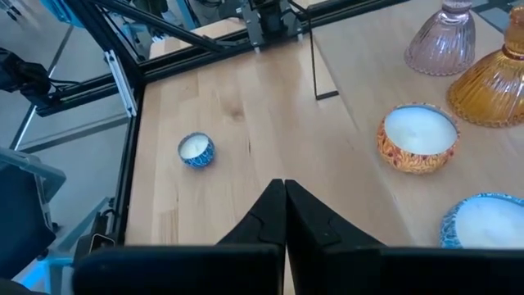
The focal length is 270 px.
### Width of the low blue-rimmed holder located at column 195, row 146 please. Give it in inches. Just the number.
2.4

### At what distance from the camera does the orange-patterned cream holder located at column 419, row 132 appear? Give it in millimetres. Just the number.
226

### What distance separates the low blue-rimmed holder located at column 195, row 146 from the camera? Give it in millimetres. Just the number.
468

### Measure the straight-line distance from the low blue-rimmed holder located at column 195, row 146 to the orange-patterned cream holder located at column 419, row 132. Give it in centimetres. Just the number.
34.9

